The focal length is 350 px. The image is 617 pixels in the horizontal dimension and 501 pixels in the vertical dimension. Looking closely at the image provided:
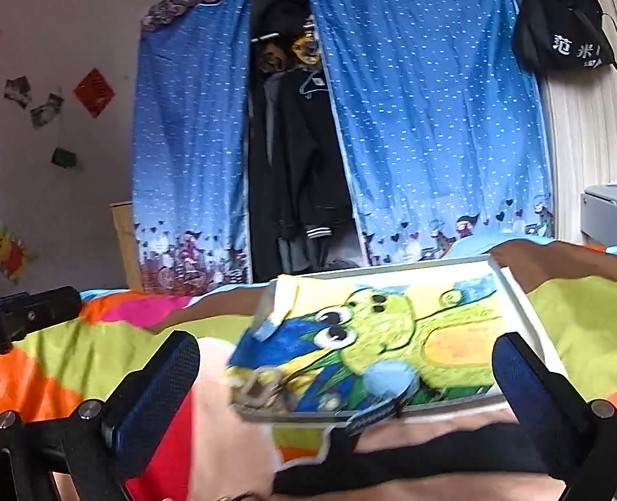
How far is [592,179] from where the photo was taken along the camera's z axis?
0.845 meters

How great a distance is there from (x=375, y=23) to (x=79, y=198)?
222.4 centimetres

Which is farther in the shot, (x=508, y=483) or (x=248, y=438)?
(x=248, y=438)

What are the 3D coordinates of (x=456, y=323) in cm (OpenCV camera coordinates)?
(19.1, 9.7, 41.9)

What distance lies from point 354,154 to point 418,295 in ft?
2.246

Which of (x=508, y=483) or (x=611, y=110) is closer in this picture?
(x=508, y=483)

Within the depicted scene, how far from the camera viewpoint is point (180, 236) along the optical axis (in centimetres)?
138.5

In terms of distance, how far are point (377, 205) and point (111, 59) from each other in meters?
2.654

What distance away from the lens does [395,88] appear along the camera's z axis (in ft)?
3.272

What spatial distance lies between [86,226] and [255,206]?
66.61 inches

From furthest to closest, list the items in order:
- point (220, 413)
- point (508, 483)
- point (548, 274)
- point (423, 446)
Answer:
1. point (548, 274)
2. point (220, 413)
3. point (423, 446)
4. point (508, 483)

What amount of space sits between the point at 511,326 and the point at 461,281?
12.1 cm

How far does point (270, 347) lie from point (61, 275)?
7.245 feet

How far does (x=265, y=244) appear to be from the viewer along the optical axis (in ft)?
4.182

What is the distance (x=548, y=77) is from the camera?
820 mm

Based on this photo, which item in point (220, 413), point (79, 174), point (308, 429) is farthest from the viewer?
point (79, 174)

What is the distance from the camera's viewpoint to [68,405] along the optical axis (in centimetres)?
41.6

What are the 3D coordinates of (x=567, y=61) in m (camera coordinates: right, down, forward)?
(0.717, -0.533, 0.675)

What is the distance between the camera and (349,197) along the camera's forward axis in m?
1.213

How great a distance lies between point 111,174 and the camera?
236.2 centimetres

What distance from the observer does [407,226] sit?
108.1 centimetres

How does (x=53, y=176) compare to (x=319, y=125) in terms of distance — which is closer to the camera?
(x=319, y=125)

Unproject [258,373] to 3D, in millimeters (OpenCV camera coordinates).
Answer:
(-61, 145, 392)
